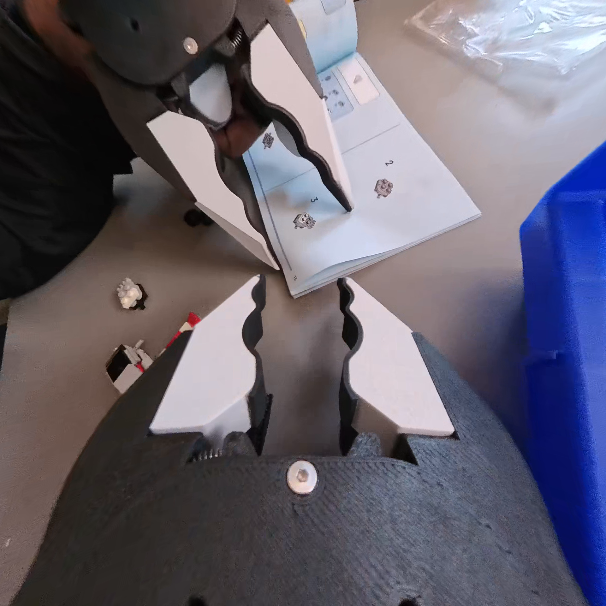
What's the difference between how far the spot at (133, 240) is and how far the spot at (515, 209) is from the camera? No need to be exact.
9 cm
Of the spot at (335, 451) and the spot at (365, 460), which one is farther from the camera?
The spot at (335, 451)
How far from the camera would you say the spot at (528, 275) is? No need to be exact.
11 cm
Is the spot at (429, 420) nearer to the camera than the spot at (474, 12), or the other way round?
The spot at (429, 420)
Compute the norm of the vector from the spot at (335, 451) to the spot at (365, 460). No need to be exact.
10 cm
